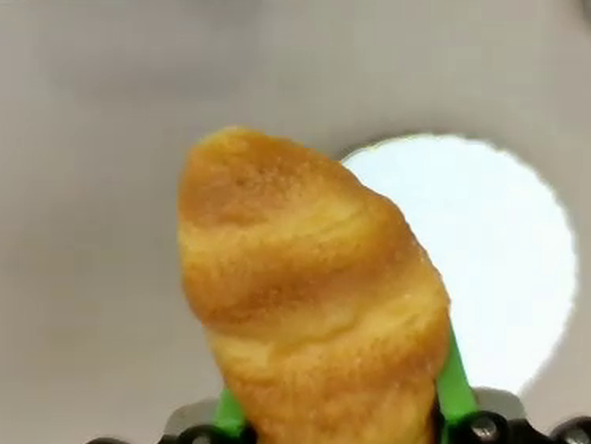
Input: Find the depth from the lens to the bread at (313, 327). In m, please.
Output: 0.107m
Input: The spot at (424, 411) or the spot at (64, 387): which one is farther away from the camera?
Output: the spot at (64, 387)
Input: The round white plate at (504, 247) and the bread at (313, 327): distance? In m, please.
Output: 0.294m
